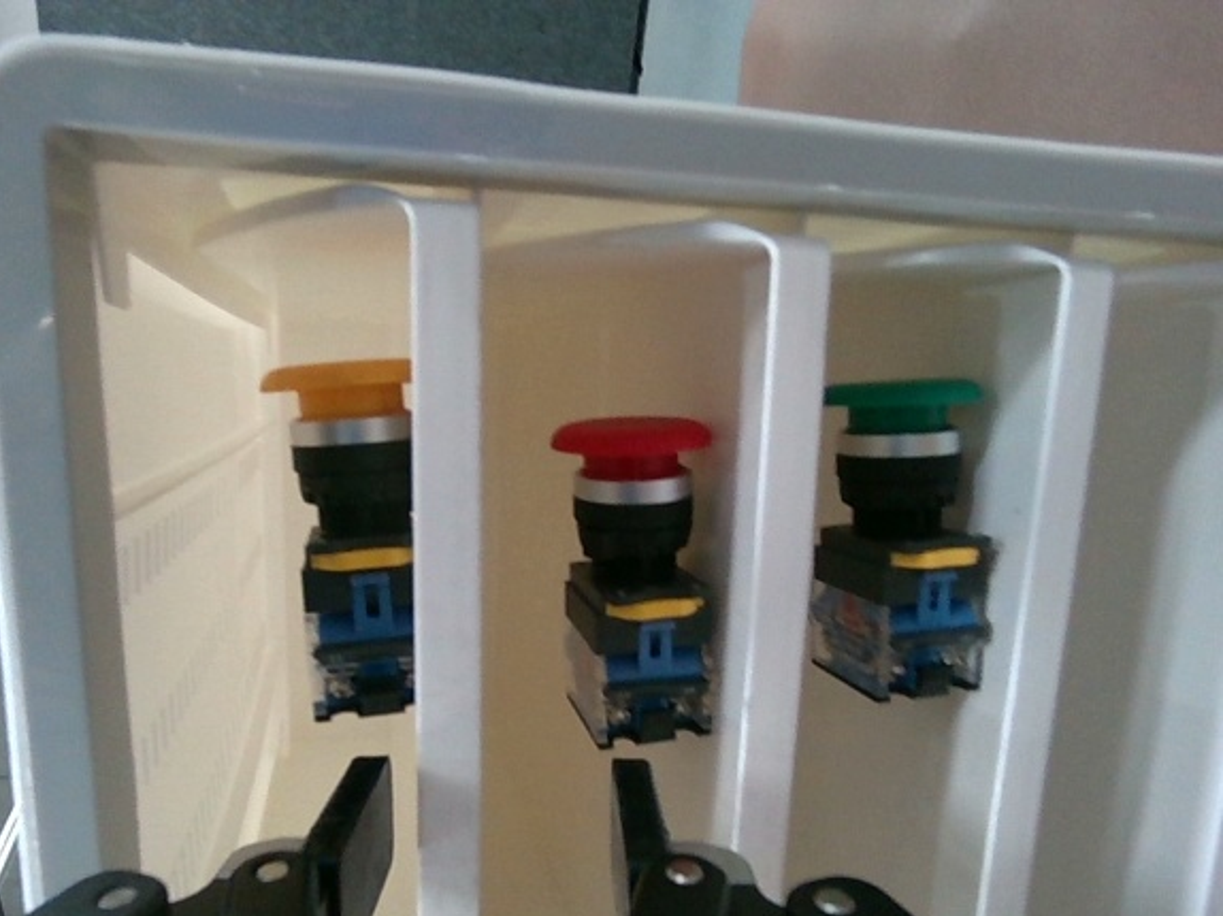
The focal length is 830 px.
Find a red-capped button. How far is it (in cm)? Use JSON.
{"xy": [623, 448], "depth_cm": 19.0}
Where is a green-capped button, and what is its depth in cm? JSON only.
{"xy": [889, 405], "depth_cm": 19.4}
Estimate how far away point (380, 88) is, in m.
0.124
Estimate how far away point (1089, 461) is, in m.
0.180
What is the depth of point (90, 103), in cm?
11.5
